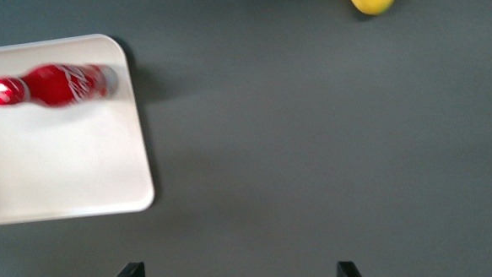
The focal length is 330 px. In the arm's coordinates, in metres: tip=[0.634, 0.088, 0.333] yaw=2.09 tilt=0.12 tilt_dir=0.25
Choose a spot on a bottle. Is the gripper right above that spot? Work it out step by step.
Bottle: at (56, 84)
Spot straight below the gripper: (259, 136)
Error right in the picture ≈ -0.218 m
Error up in the picture ≈ 0.083 m
Picture right, in the arm's axes = (cos(yaw), sin(yaw)) = (cos(2.09), sin(2.09)) = (-0.496, 0.868)
Picture up, in the arm's axes = (-sin(yaw), cos(yaw)) = (-0.868, -0.496)
Move = error right * picture right + error up * picture up = -0.218 * (-0.496, 0.868) + 0.083 * (-0.868, -0.496) = (0.036, -0.230) m
Target = tip + move = (0.634, 0.088) + (0.036, -0.230) = (0.670, -0.142) m
Distance to move = sqrt(0.036^2 + (-0.230)^2) = 0.233 m
Lined up (within 0.02 m)? 0.233 >= 0.02, so no
